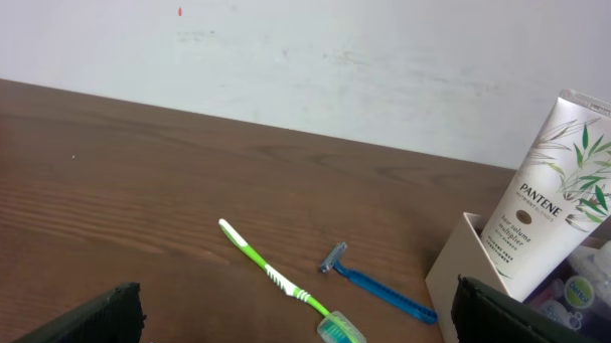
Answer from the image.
> how far is the blue razor seen at x=384, y=292 away from the gripper tips
(Unit: mm) Answer in a sentence.
I estimate 250 millimeters.
> How much left-right adjustment before the fingers are lined up with the green toothbrush seen at x=341, y=335? (Unit: mm) Tell me briefly.
40 millimeters right, more or less.
> fingertips to the white tube seen at x=554, y=206, forward component along the tool axis only? (Unit: mm) Tell me briefly.
126 millimeters.
> Is the white tube seen at x=554, y=206 left or right of the gripper, and by how much? (Unit: mm) Tell me briefly.
About 185 millimeters right, I think.
> Need depth of the green toothbrush seen at x=341, y=335 from the camera. (Unit: mm) Tell me briefly.
Estimated at 259 millimeters.
> In the eye-in-hand camera, how far vertically is the green toothbrush seen at x=341, y=335 from the gripper's approach line? (Unit: mm) Tell me briefly.
152 millimeters down relative to the gripper axis.
